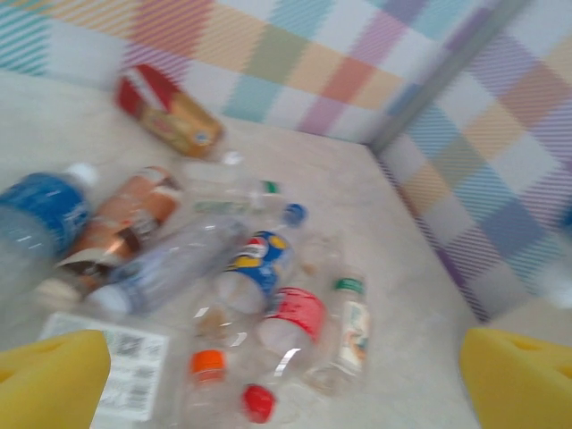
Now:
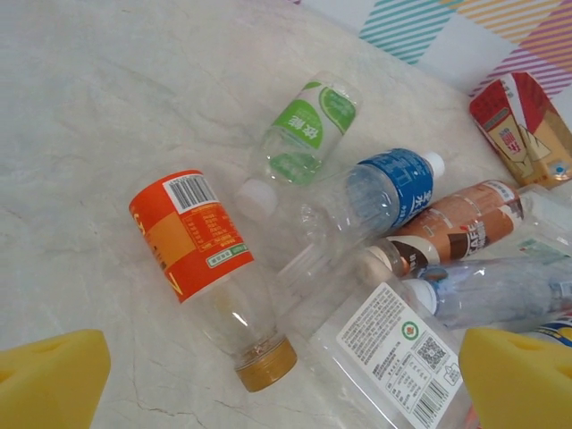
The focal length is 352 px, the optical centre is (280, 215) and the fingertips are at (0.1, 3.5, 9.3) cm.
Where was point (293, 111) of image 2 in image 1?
out of view
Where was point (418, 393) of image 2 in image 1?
[127, 388]
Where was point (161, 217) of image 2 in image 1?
out of view
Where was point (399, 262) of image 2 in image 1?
[81, 280]
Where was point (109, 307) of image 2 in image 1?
out of view
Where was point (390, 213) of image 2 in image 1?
[41, 241]
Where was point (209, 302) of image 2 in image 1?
out of view
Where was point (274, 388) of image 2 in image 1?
out of view
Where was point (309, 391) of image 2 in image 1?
out of view
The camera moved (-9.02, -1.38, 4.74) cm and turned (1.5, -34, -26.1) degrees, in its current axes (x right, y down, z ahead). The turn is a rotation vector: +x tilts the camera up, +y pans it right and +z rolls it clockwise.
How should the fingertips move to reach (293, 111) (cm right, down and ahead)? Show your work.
In image 1: out of view, so can't triangulate
Depth by eye ≈ 30.2 cm
Right of the camera = (x - centre x) · depth / focal length = (293 - 280) · 30.2 / 352 = 1.1 cm
Down from the camera = (y - centre y) · depth / focal length = (111 - 215) · 30.2 / 352 = -8.9 cm
From the fingertips = (right, down, depth) - fingertips = (1.1, -8.9, 30.2) - (0.1, 3.5, 9.3) = (1.0, -12.4, 20.9) cm
Is that point where the fingertips would close? no
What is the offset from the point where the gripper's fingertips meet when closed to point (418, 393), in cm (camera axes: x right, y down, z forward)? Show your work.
In image 1: (127, 388)
Lens distortion: small
Without the rotation = (127, 388) rotated by (-1.5, 34, 26.1) degrees = (283, 347)
Disparity in x = 283 - 418 = -135 px
Pixels from centre = 283 - 280 = 3 px
Depth = (focal length · move right - pixels from centre · move ahead) / disparity = (352 · (-9.02) - 3 · 4.74) / (-135) = (-3175.04 - 14.22) / (-135) = -3189.26 / (-135) = 23.6 cm
Right of the camera ≈ 9.3 cm
Down from the camera ≈ 12.1 cm
From the fingertips = (right, down, depth) - fingertips = (9.3, 12.1, 23.6) - (0.1, 3.5, 9.3) = (9.2, 8.6, 14.3) cm
Is that point where the fingertips would close? no
